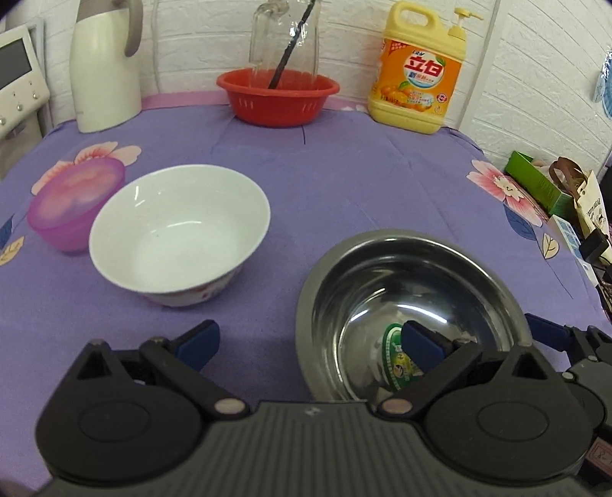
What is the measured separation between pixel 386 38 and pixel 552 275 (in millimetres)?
422

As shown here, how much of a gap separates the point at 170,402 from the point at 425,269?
0.539 feet

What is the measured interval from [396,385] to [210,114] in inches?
17.16

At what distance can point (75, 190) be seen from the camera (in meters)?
0.192

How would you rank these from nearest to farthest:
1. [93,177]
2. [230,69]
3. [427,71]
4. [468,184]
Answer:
1. [93,177]
2. [468,184]
3. [427,71]
4. [230,69]

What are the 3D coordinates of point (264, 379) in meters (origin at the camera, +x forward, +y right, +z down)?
(0.146, -0.029, 0.069)

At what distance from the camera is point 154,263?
171 millimetres

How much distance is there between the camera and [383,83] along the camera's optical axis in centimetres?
40.2

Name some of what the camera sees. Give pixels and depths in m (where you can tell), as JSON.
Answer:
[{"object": "red basket", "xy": [277, 97], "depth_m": 0.321}, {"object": "green box", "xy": [535, 183], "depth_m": 0.559}, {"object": "glass pitcher", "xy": [285, 38]}, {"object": "white kettle", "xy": [103, 65]}, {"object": "yellow detergent jug", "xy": [419, 72], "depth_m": 0.375}, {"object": "steel bowl", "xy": [417, 290], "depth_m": 0.178}]

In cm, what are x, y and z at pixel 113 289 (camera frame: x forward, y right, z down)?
(16.3, -14.3, 2.5)

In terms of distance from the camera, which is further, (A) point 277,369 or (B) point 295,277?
(B) point 295,277

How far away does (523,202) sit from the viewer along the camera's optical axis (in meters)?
0.353

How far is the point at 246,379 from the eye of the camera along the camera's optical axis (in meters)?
0.144

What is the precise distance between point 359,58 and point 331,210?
0.390 metres

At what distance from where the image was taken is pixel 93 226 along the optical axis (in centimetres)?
13.2

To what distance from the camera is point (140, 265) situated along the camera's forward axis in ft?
0.536

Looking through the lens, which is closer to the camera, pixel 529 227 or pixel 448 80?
pixel 529 227

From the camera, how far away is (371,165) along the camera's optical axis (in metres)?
0.330
